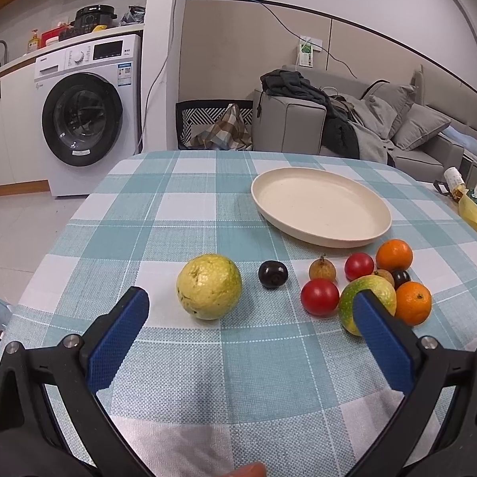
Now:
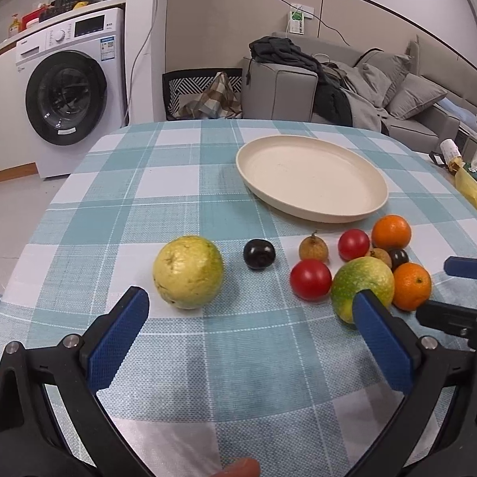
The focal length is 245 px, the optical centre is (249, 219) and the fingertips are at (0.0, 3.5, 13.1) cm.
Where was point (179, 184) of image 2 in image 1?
[197, 209]
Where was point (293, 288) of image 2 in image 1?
[303, 305]
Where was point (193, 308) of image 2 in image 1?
[213, 319]
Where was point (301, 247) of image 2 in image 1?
[311, 268]
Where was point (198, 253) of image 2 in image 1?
[221, 268]
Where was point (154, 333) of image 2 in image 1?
[174, 341]
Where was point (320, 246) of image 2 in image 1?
[328, 267]
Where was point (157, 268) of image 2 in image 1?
[181, 281]
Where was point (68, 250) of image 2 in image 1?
[89, 264]
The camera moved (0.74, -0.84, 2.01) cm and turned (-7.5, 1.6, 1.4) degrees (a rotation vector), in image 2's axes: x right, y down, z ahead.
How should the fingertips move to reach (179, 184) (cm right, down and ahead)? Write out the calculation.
In image 1: (197, 209)
Lens distortion: small
Corrected for the turn = (197, 209) rotated by (7.5, -1.6, -1.4) degrees = (188, 178)
Disparity in x = 188 − 179 = 9 px, too small to triangulate
Depth by eye ≈ 28.5 cm
Right of the camera ≈ -8.5 cm
Down from the camera ≈ -4.2 cm
From the fingertips = (right, down, depth) − fingertips = (-8.5, -4.2, 28.5) − (0.0, 3.5, 13.1) = (-8.5, -7.7, 15.4) cm
Would the fingertips close on that exact spot? no
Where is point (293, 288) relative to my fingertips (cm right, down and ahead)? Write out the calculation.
In image 1: (303, 305)
Lens distortion: too large to triangulate
Depth by eye ≈ 17.1 cm
Right of the camera ≈ 3.1 cm
Down from the camera ≈ 5.0 cm
From the fingertips = (right, down, depth) − fingertips = (3.1, 5.0, 17.1) − (0.0, 3.5, 13.1) = (3.1, 1.5, 4.0) cm
Would the fingertips close on that exact spot? no
